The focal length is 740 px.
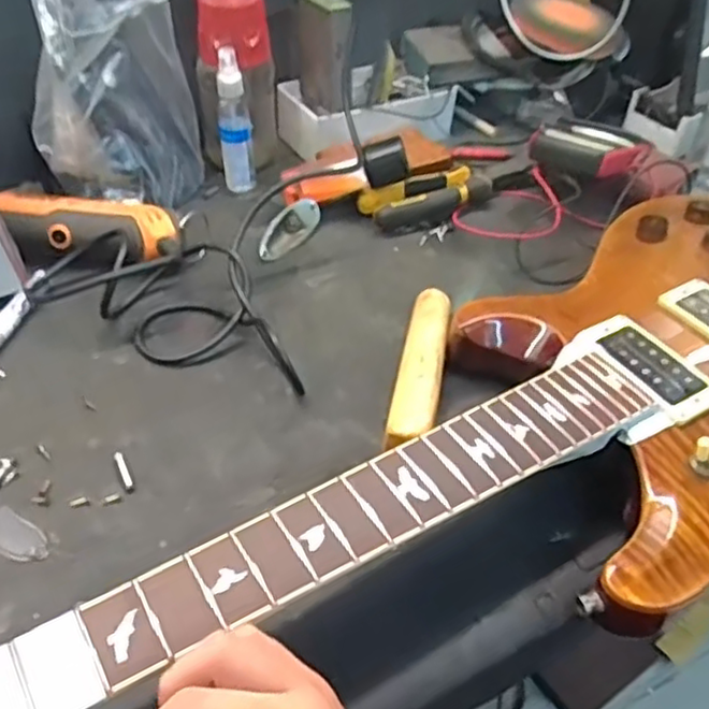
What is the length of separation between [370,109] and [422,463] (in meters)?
0.46

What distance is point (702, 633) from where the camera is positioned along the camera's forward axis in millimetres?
1179

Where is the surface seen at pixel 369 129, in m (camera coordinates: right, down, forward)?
(0.015, -0.233, 0.762)

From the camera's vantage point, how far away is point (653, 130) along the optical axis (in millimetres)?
834

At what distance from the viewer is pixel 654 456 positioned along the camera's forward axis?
446 millimetres

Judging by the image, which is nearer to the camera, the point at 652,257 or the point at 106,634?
the point at 106,634

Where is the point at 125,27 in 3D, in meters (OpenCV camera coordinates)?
(-0.199, -0.283, 0.637)

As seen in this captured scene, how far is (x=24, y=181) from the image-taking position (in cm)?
73.7

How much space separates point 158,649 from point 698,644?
109.9cm

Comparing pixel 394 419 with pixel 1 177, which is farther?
pixel 1 177

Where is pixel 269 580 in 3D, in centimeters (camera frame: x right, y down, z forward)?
(-4.2, 11.1, 36.2)

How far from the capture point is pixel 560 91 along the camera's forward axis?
0.80m

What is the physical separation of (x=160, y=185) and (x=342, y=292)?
207 millimetres

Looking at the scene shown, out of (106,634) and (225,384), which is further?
(225,384)

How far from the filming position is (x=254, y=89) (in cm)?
71.6

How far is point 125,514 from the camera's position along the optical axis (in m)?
0.46

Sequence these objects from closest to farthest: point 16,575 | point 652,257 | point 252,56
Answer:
point 16,575 → point 652,257 → point 252,56

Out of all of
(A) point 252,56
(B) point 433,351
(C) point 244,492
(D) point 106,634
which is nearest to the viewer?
(D) point 106,634

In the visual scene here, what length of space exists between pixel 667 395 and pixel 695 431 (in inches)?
1.10

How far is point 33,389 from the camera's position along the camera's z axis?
533mm

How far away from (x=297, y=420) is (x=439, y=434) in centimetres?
12.6

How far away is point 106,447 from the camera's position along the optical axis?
1.618 feet

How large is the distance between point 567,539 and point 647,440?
0.08m
